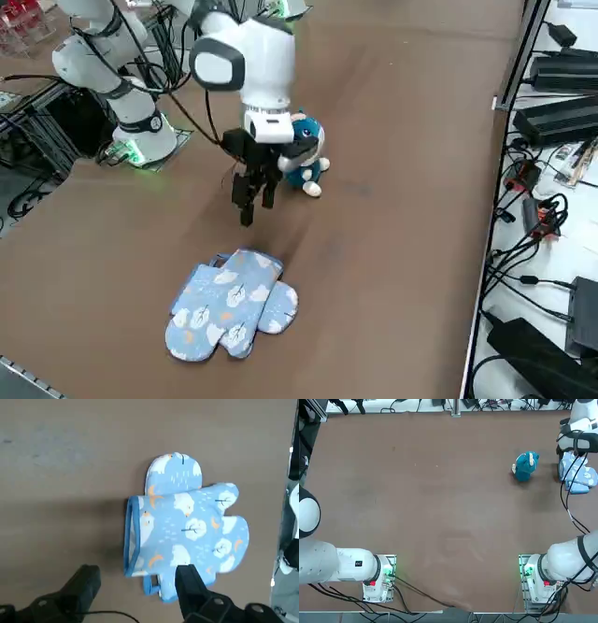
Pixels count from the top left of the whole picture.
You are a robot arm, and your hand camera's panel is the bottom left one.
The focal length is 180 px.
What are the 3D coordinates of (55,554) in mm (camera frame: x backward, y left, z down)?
(-257, 137, 60)

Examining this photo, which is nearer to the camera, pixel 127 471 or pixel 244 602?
pixel 127 471

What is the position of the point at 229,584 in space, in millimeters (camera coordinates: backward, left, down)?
(-418, -182, 166)

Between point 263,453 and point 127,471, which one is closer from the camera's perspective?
point 127,471

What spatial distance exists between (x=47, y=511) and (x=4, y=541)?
6.3cm

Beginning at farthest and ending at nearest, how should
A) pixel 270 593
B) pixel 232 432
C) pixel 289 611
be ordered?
pixel 289 611
pixel 270 593
pixel 232 432

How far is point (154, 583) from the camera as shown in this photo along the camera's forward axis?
332 millimetres

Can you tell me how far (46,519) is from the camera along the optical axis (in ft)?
0.802

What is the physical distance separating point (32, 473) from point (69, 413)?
92 millimetres

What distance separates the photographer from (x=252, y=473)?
38.7 cm

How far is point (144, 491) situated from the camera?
294 millimetres

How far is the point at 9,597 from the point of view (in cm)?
24.3

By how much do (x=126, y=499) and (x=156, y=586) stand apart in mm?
168

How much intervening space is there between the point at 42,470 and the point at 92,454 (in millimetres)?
68

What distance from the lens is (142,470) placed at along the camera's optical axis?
0.943ft

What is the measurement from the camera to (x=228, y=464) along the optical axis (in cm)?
35.6

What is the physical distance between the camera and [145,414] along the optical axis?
0.899ft

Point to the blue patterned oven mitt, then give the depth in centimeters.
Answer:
[187, 525], 28.5 centimeters
